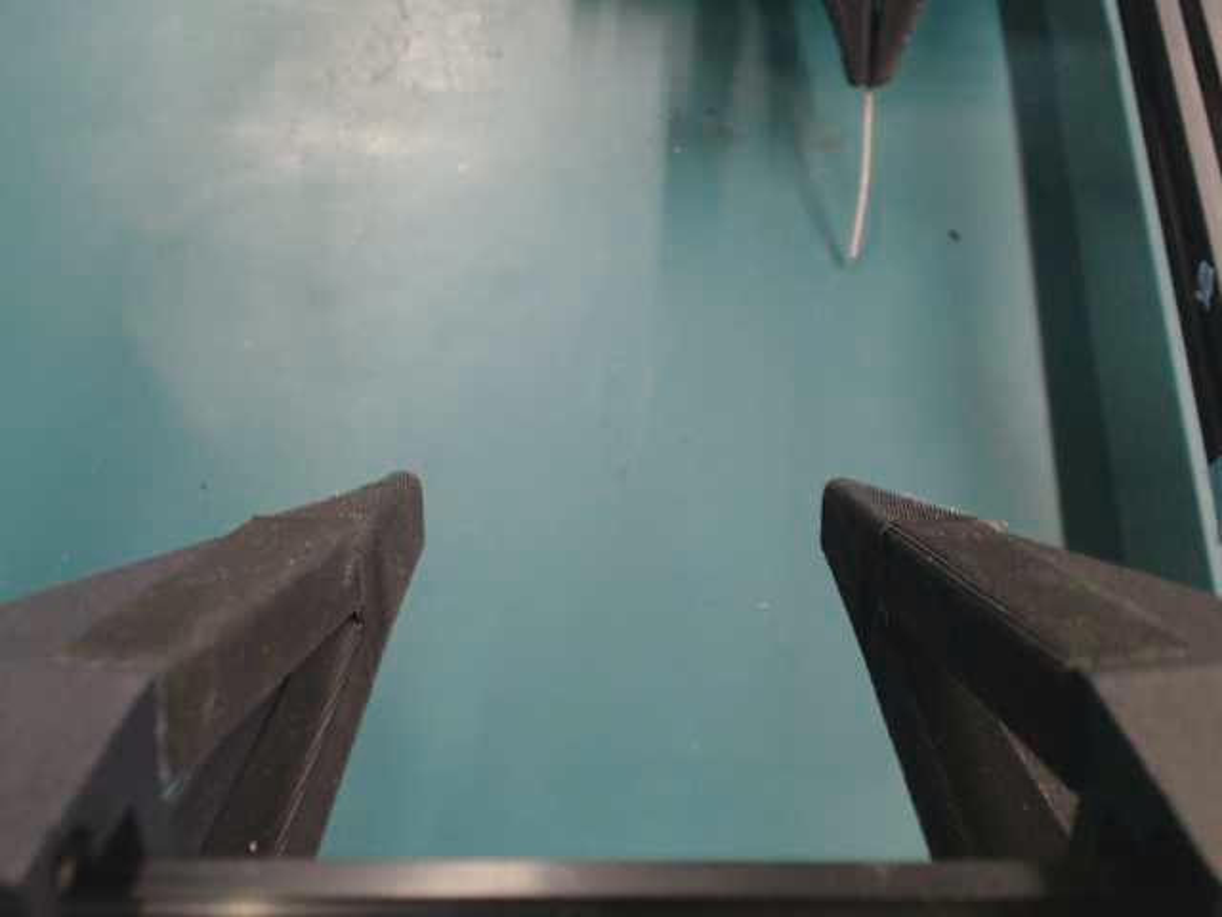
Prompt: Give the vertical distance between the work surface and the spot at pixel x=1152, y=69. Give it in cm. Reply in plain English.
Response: The spot at pixel x=1152, y=69 is 2.3 cm above the work surface.

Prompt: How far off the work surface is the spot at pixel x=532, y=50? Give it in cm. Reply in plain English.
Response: Relative to the work surface, the height of the spot at pixel x=532, y=50 is 0.0 cm.

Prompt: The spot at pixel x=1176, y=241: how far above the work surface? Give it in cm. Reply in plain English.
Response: Measured up from the work surface, the spot at pixel x=1176, y=241 is at 2.2 cm.

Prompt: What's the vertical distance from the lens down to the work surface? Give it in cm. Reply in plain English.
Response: The camera is 23.9 cm above the work surface.

